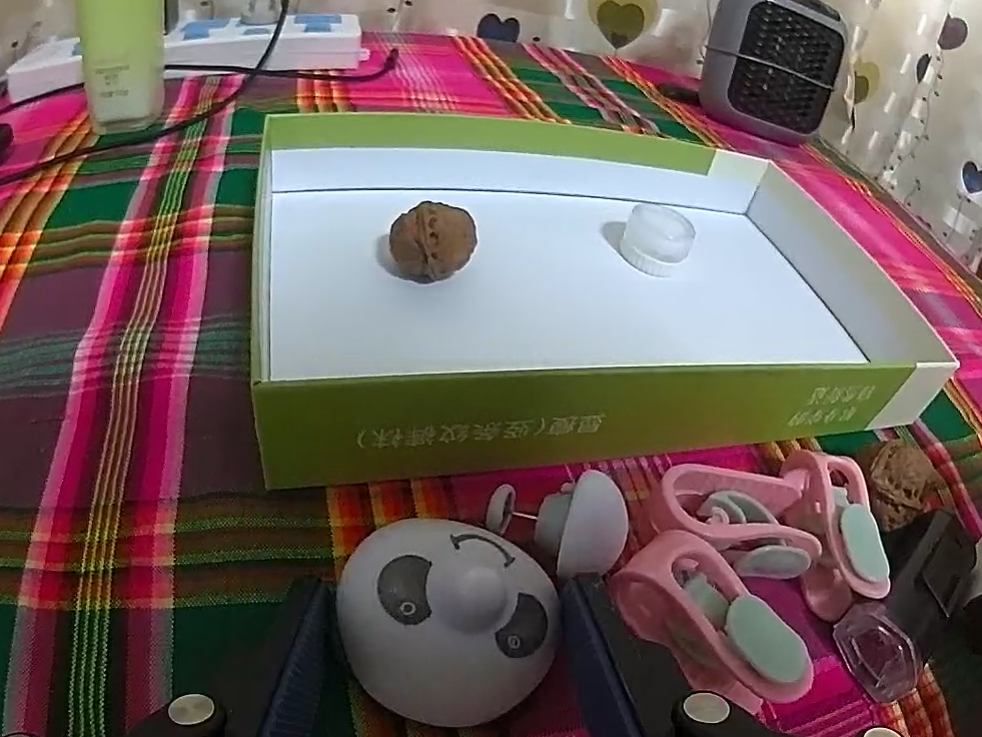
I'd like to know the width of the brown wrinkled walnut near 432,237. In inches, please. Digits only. 1.1
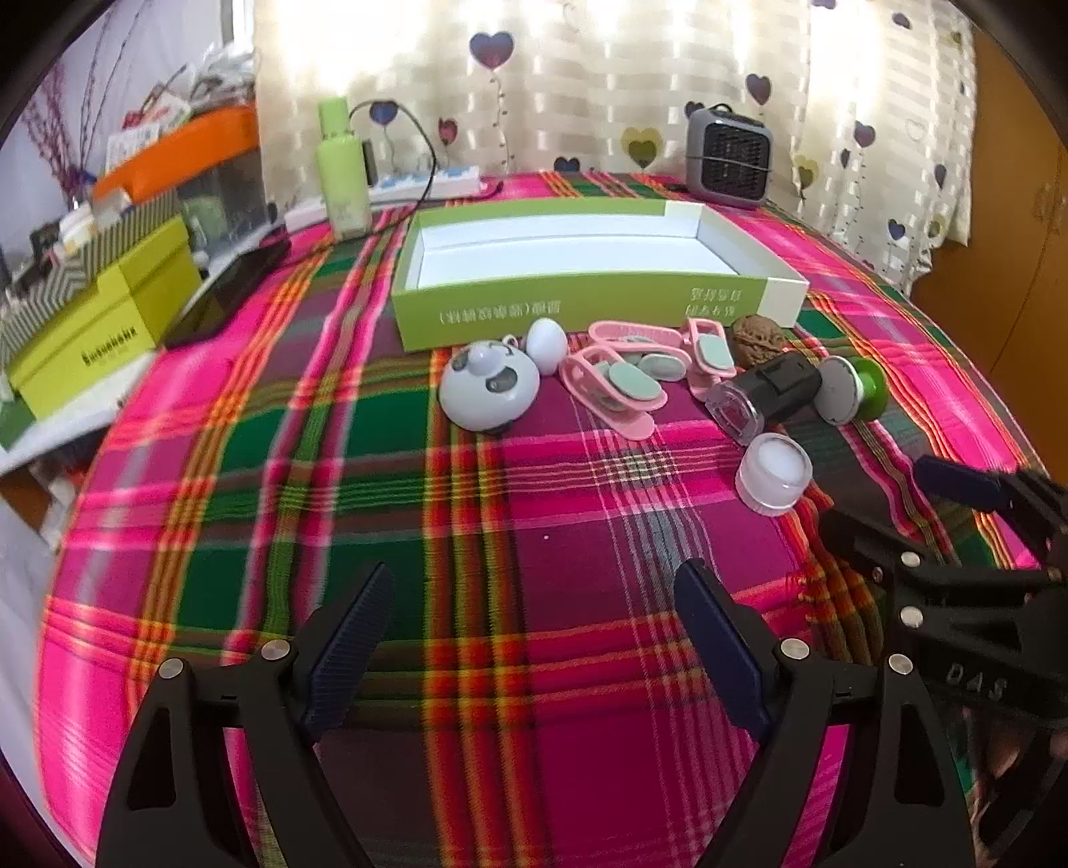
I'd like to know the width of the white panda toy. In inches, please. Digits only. 1.6
